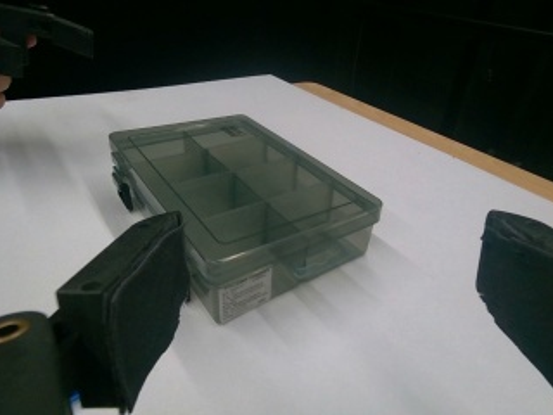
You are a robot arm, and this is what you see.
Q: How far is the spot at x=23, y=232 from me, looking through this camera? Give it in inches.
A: Close to 11.3 inches.
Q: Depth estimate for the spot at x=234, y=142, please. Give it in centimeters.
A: It's 34.3 centimeters away.
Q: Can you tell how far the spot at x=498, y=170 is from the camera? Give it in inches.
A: Approximately 18.2 inches.
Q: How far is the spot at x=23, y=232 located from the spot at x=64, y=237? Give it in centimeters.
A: Close to 3.2 centimeters.
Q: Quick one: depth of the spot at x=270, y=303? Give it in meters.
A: The spot at x=270, y=303 sits about 0.241 meters away.
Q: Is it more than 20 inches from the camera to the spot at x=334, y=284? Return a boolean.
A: False
